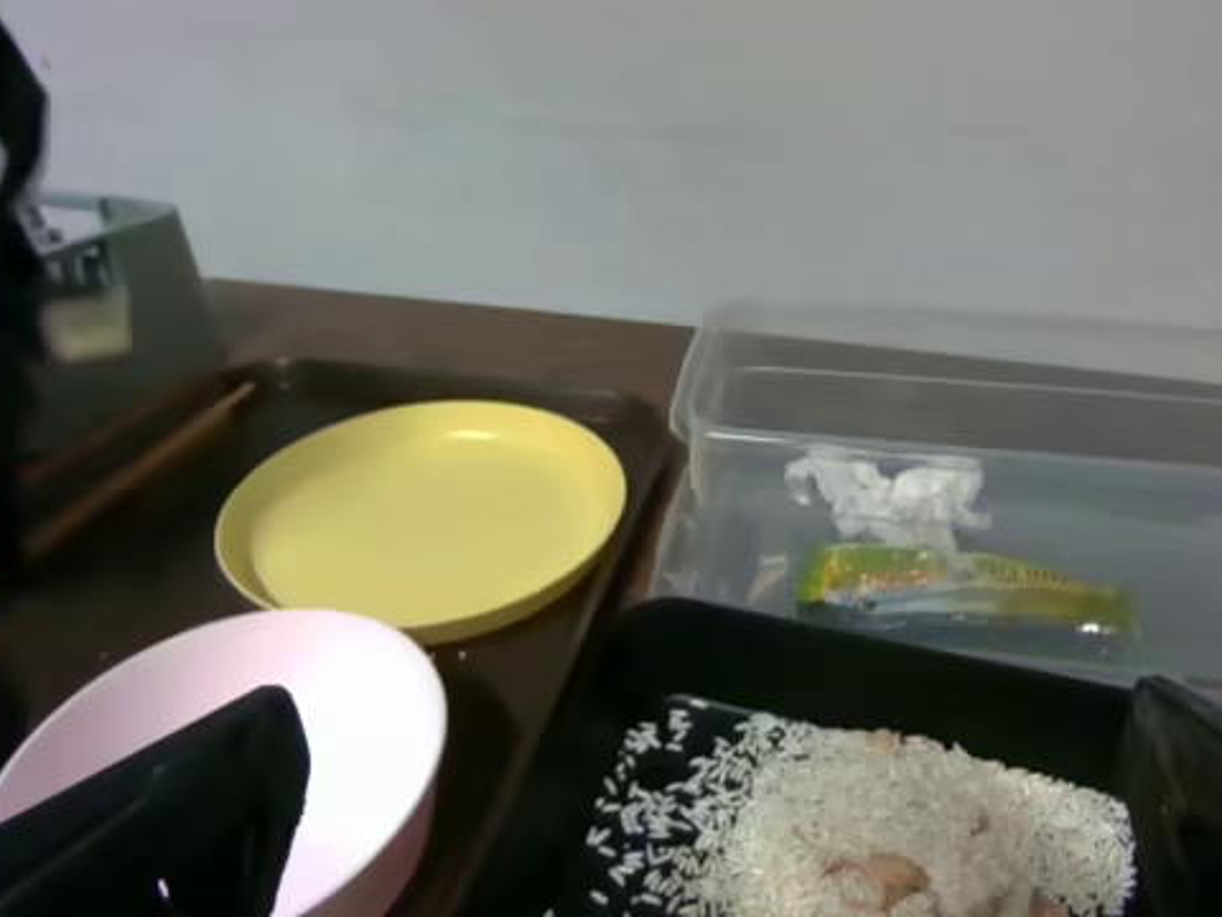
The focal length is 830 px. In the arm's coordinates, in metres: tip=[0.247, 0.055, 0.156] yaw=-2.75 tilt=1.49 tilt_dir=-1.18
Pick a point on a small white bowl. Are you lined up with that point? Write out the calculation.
Small white bowl: at (355, 673)
Going straight down, the gripper lands: below the picture
Gap right in the picture ≈ -0.113 m
Gap up in the picture ≈ 0.134 m
Picture right, in the arm's axes = (cos(yaw), sin(yaw)) = (cos(-2.75), sin(-2.75)) = (-0.924, -0.382)
Picture up, in the arm's axes = (-sin(yaw), cos(yaw)) = (0.382, -0.924)
Move = gap right · picture right + gap up · picture up = -0.113 · (-0.924, -0.382) + 0.134 · (0.382, -0.924) = (0.156, -0.081) m
Target = tip + move = (0.247, 0.055) + (0.156, -0.081) = (0.403, -0.026) m
Distance to move = √(0.156² + (-0.081)²) = 0.176 m
Lined up (within 0.02 m)? 0.176 ≥ 0.02, so no
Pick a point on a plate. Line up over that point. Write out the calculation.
Plate: at (428, 518)
Going straight down, the gripper lands: below the picture
Gap right in the picture ≈ -0.131 m
Gap up in the picture ≈ 0.269 m
Picture right, in the arm's axes = (cos(yaw), sin(yaw)) = (cos(-2.75), sin(-2.75)) = (-0.924, -0.382)
Picture up, in the arm's axes = (-sin(yaw), cos(yaw)) = (0.382, -0.924)
Move = gap right · picture right + gap up · picture up = -0.131 · (-0.924, -0.382) + 0.269 · (0.382, -0.924) = (0.224, -0.199) m
Target = tip + move = (0.247, 0.055) + (0.224, -0.199) = (0.471, -0.144) m
Distance to move = √(0.224² + (-0.199)²) = 0.300 m
Already lined up (within 0.02 m)? 0.300 ≥ 0.02, so no
